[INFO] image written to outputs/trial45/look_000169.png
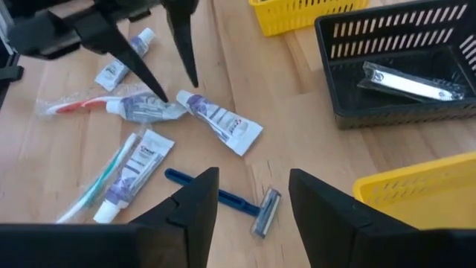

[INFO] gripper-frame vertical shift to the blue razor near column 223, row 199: 0.076m down.
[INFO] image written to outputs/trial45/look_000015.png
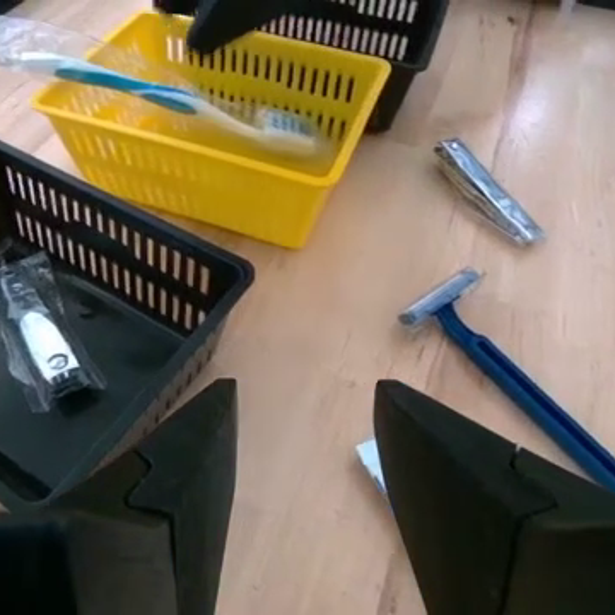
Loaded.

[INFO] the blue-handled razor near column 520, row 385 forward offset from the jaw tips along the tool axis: 0.107m.
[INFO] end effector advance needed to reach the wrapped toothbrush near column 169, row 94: 0.203m.
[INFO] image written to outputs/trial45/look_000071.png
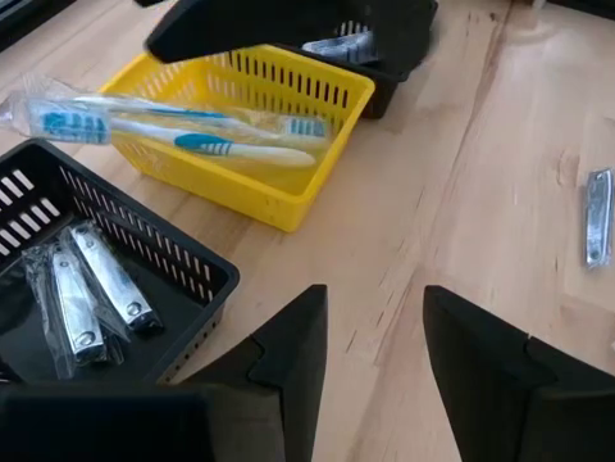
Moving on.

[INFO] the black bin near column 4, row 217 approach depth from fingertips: 0.123m.
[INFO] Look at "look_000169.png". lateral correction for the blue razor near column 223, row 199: Left.
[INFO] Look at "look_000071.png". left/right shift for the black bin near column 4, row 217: 0.200m left.
